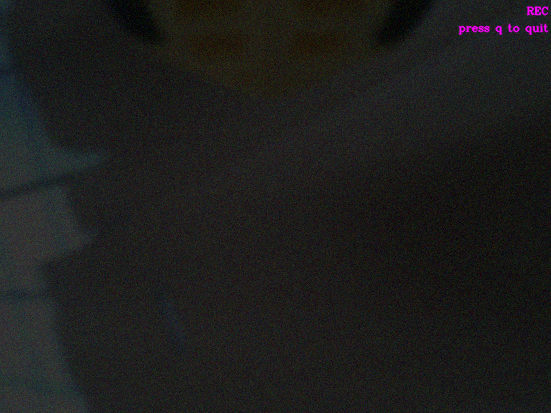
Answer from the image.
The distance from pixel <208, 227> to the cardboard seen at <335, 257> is 3.3 inches.
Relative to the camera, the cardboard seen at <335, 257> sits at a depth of 7.3 inches.
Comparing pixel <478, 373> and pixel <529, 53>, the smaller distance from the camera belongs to pixel <529, 53>.
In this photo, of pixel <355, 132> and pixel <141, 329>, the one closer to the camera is pixel <355, 132>.
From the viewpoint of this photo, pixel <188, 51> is 2.7 inches away.
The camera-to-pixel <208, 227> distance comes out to 8.7 inches.
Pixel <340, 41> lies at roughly 2.8 inches from the camera.
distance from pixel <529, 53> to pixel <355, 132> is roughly 2.9 inches
